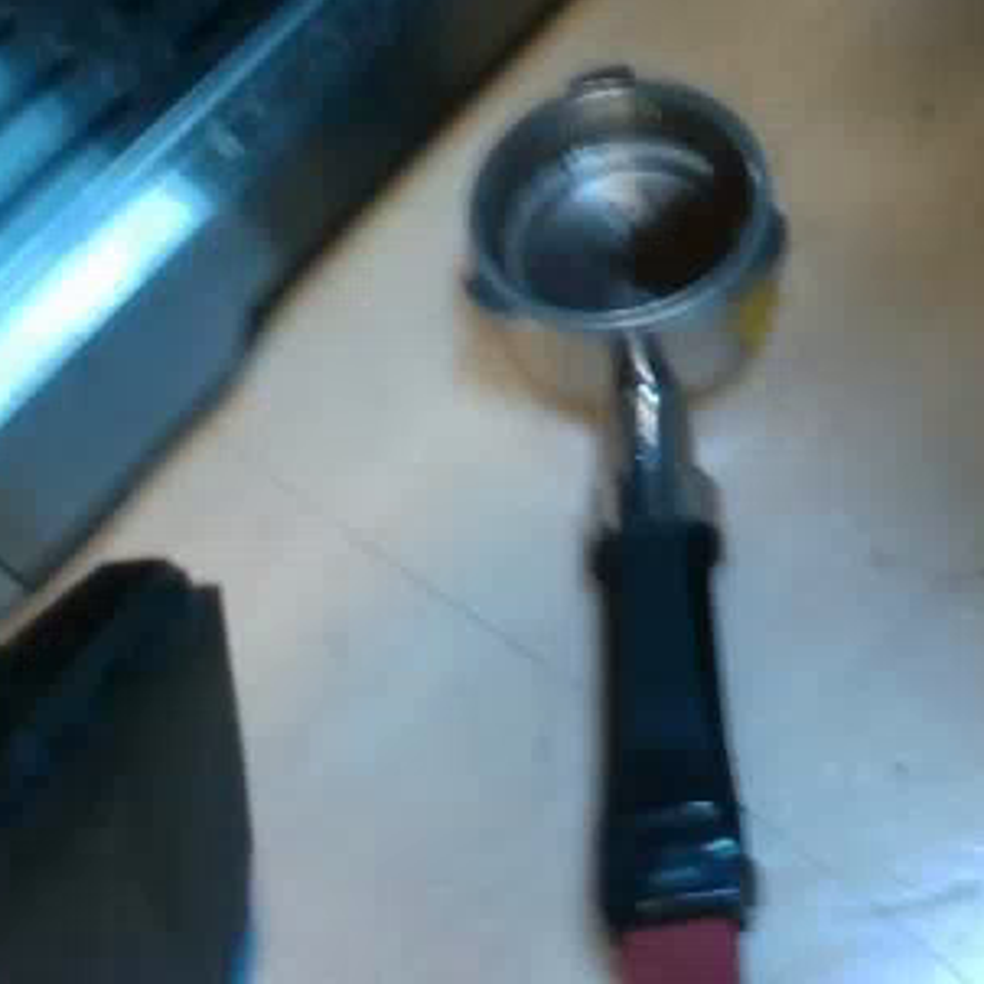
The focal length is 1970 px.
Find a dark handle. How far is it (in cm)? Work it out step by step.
Position in the image: (676, 868)
Edge pixels: (669, 522), (676, 919)
Span in the image = √((676 − 669)² + (919 − 522)²) = 397 px
True span ≈ 7.2 cm
Depth = focal length × true span / span in the image = 1970 × 7.2 / 397 = 35.7 cm
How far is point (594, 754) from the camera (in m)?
0.368
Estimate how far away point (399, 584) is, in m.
0.385
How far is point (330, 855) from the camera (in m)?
0.361
